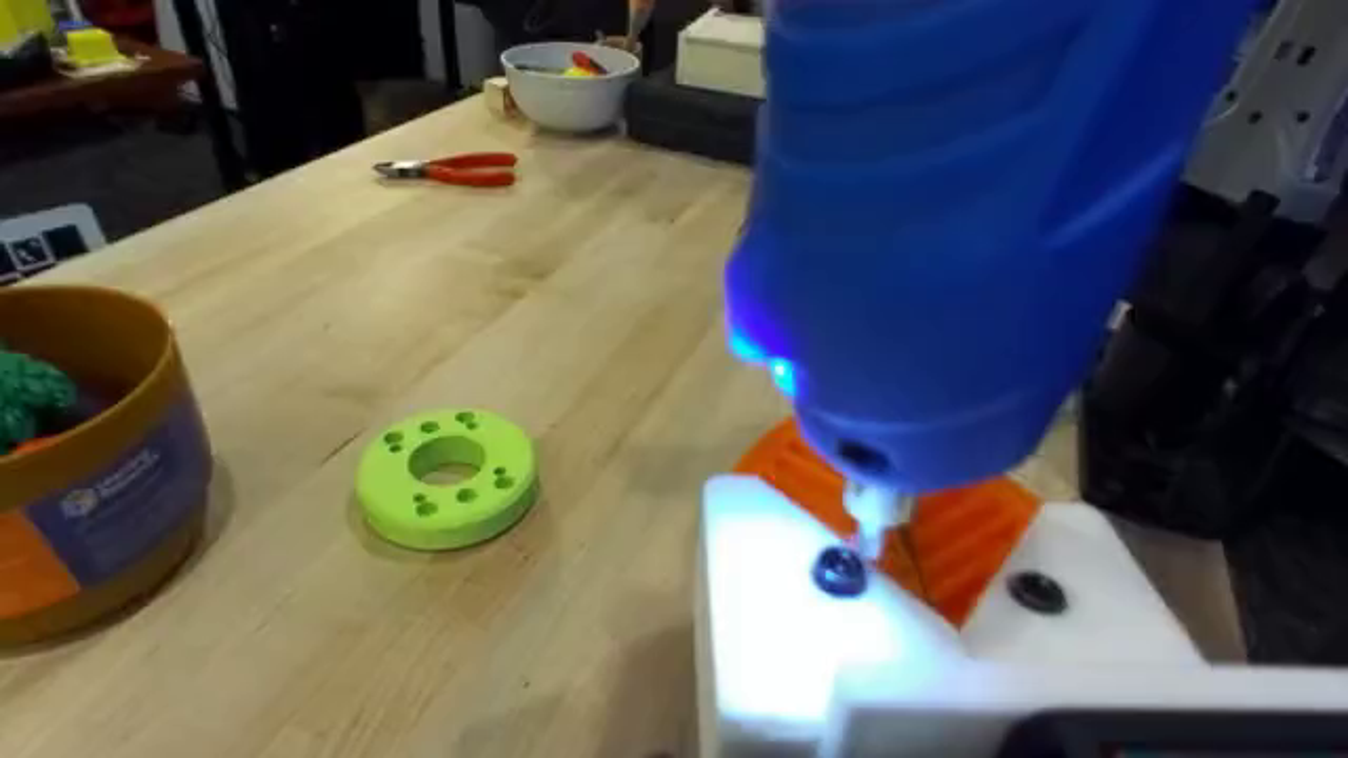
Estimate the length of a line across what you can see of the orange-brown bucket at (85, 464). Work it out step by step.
True span ≈ 14.5 cm
Edges: (106, 289), (106, 615)
Span in pixels = 615 - 289 = 326 px
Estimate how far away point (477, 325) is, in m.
0.528
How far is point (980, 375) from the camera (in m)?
0.102
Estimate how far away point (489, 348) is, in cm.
50.5
